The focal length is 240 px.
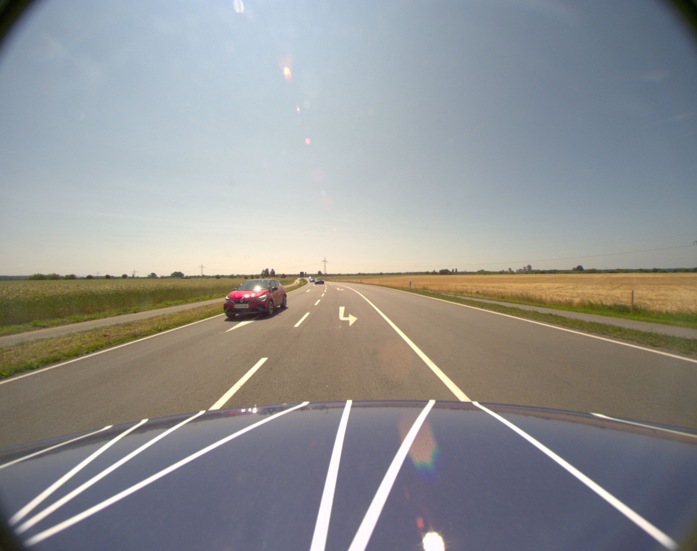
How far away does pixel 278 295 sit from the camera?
1154 centimetres

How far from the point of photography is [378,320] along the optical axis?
9.08m

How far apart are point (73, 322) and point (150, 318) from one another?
2690 millimetres

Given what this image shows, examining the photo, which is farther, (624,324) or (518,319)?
(624,324)

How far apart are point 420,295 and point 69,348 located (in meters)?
17.3

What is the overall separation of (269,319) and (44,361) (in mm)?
5812

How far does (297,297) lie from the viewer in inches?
800

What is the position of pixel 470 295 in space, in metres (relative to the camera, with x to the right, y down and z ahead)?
(11.95, 1.74, 24.27)

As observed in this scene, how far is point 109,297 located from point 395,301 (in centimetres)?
1680

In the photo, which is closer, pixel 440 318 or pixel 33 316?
pixel 440 318

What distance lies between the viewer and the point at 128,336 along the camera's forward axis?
24.1 ft

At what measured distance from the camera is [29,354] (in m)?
6.08

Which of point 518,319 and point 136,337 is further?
point 518,319

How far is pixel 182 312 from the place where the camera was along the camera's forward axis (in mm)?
13022

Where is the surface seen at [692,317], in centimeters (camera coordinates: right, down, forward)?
(1309, 150, 934)

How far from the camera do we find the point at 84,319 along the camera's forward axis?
11229 mm

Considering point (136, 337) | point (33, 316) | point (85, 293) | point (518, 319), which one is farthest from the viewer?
point (85, 293)

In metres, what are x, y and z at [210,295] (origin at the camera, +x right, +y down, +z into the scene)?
(-13.71, 1.64, 24.06)

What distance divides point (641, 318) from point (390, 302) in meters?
10.9

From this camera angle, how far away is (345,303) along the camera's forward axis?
48.5ft

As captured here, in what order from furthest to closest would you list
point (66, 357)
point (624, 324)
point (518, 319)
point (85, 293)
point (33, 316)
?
1. point (85, 293)
2. point (33, 316)
3. point (624, 324)
4. point (518, 319)
5. point (66, 357)

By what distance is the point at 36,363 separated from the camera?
5205 mm

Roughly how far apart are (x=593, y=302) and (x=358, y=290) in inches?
724
